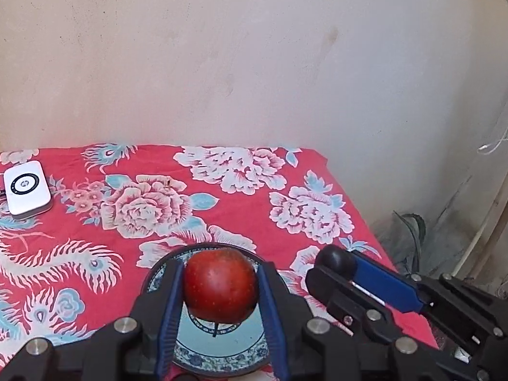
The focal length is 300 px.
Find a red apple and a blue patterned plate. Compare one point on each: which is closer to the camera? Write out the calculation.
Red apple: pixel (221, 286), depth ≈ 10.4 cm
Blue patterned plate: pixel (221, 351), depth ≈ 24.0 cm
Comparison: 10.4 < 24.0
Answer: red apple
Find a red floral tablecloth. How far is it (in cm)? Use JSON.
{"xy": [46, 249], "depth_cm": 28.5}
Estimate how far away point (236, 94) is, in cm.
43.0
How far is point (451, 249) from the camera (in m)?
0.84
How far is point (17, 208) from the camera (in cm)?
29.9
